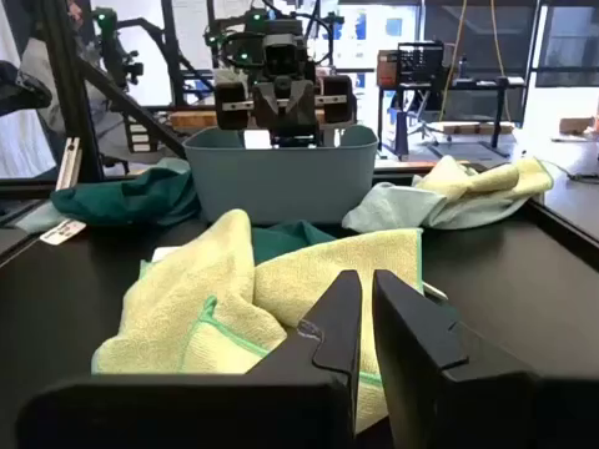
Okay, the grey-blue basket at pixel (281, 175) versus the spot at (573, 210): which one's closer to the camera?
the grey-blue basket at pixel (281, 175)

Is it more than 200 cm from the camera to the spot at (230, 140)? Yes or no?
No.

